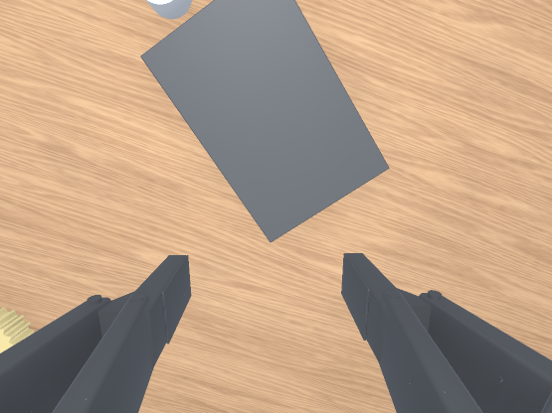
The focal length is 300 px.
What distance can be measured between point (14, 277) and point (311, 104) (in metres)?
0.323

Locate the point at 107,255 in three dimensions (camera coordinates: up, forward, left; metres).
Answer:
(-0.047, 0.283, 0.162)

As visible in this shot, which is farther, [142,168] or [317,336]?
[317,336]

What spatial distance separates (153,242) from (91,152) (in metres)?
0.097

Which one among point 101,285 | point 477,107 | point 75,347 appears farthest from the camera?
point 101,285

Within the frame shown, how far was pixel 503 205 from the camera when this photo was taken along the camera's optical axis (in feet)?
0.922

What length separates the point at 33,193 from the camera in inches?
10.59

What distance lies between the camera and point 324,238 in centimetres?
28.4

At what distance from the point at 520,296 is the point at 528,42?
0.774 ft

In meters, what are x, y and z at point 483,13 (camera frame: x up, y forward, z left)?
(0.157, 0.246, -0.169)

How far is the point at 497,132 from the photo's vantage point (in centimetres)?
26.7

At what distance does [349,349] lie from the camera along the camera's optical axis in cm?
31.1

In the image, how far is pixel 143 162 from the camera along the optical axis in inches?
10.44

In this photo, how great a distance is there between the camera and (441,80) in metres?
0.256

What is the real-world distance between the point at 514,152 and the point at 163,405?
1.425 ft

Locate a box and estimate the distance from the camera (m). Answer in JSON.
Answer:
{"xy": [267, 103], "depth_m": 0.223}

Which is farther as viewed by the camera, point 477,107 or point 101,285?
point 101,285

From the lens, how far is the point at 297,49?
21.5 cm
